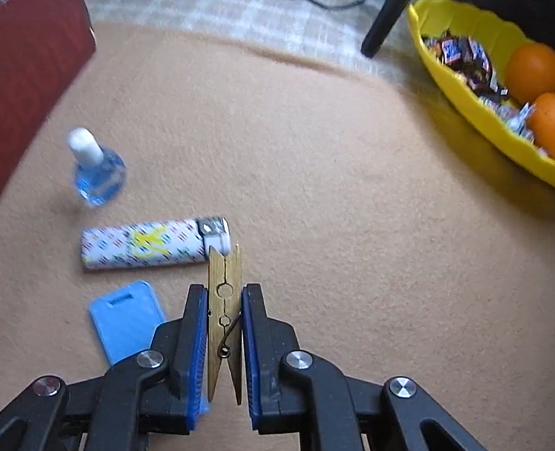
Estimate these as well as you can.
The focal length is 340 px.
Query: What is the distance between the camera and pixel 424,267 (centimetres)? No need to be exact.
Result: 20 centimetres
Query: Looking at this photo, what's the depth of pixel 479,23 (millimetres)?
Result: 272 millimetres
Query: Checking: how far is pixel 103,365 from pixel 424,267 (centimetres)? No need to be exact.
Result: 20 centimetres
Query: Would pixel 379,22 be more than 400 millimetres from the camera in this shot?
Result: No
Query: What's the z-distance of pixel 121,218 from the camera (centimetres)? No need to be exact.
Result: 18 centimetres
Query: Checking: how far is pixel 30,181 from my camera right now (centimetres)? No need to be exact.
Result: 18 centimetres
